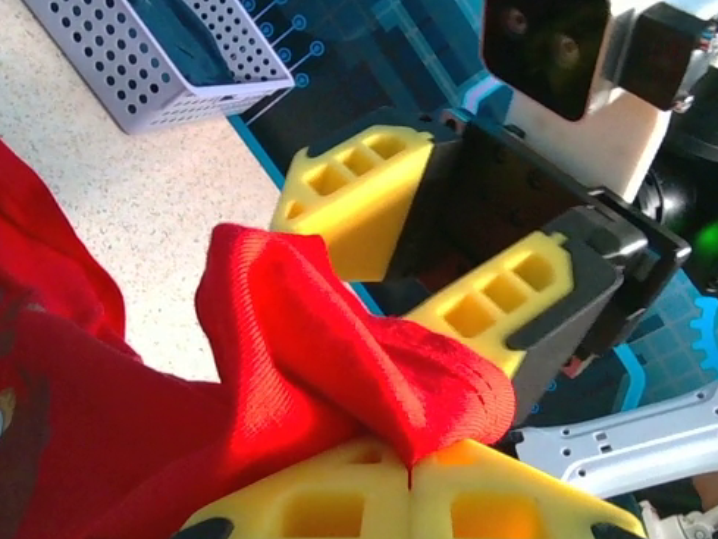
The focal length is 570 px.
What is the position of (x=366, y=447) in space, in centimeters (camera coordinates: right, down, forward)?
(0.1, 2.5, 8.3)

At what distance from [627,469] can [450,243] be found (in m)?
0.309

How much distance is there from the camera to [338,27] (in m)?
0.675

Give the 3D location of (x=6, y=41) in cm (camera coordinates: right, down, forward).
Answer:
(-27.5, -17.8, 45.8)

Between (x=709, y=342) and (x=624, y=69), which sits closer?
(x=624, y=69)

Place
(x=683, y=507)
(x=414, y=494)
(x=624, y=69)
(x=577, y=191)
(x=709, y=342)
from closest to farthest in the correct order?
(x=414, y=494) < (x=624, y=69) < (x=577, y=191) < (x=709, y=342) < (x=683, y=507)

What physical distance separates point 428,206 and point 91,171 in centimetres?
35.7

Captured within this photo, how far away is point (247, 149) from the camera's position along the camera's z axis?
0.692 m

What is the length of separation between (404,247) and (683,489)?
138.3 cm

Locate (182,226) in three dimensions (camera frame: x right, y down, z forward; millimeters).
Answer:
(-155, -38, 518)

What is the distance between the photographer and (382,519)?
6.5 cm

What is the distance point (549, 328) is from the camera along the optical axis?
4.90 inches

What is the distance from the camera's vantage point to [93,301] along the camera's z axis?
382 mm

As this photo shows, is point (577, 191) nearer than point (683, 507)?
Yes

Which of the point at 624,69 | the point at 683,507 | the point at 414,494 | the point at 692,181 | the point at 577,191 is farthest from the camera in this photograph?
the point at 683,507

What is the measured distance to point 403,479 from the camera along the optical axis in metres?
0.073

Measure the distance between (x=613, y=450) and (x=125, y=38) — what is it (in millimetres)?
510

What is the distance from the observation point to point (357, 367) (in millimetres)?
78

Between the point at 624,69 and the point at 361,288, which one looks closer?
the point at 624,69

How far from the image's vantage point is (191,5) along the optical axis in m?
0.695

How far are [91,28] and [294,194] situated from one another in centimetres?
42.3

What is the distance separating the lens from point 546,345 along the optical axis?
12.6cm

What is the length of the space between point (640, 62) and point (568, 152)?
0.045 meters
